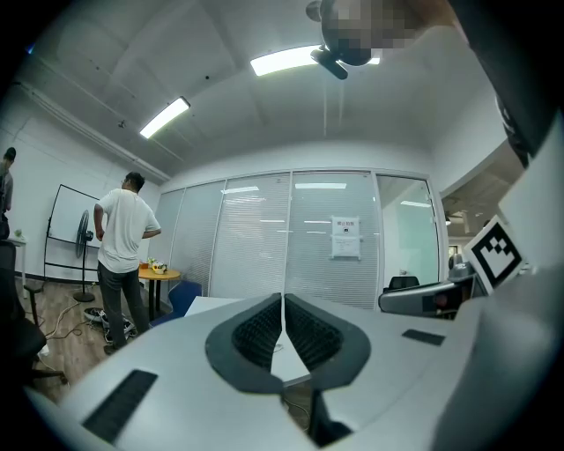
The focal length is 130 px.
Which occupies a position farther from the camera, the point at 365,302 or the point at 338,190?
the point at 338,190

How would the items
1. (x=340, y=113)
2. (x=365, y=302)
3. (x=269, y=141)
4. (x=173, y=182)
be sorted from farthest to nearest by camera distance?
(x=173, y=182) > (x=269, y=141) > (x=340, y=113) > (x=365, y=302)

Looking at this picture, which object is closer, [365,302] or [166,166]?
[365,302]

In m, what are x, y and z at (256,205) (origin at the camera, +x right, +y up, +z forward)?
(-0.385, 0.293, 1.913)

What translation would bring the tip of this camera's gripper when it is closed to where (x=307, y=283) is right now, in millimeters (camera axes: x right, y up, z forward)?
(285, -628, 1372)

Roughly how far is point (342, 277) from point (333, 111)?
8.891 ft

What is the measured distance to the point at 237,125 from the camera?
2.425 metres

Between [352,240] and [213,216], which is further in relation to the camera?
[213,216]

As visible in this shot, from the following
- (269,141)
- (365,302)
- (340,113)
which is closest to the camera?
(365,302)

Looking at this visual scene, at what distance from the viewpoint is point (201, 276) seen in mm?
1942

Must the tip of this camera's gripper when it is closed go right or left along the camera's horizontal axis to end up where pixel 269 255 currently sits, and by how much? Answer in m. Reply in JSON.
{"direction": "left", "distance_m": 0.177}

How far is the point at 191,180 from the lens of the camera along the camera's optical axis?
2.574 metres

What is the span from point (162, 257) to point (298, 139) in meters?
3.707

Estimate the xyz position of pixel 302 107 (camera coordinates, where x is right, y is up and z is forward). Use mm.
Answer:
(377, 2180, 1967)

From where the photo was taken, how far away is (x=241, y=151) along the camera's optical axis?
7.589 feet

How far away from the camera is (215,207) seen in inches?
84.36

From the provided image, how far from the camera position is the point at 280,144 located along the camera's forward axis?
2091 millimetres

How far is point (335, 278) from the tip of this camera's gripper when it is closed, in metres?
1.539

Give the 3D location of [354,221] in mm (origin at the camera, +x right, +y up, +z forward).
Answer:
(878, 50, 1495)

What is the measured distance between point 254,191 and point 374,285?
2.053 meters

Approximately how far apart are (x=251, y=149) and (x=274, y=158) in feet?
1.904

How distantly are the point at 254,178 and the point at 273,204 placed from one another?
0.608m

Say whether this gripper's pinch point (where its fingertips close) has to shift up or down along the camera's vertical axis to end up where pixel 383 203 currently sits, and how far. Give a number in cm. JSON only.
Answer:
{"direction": "up", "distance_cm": 35.9}

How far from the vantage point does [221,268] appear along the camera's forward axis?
1854 millimetres

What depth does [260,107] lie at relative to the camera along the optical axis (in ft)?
6.544

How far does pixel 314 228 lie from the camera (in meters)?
1.609

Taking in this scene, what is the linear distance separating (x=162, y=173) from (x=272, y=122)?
3.070 metres
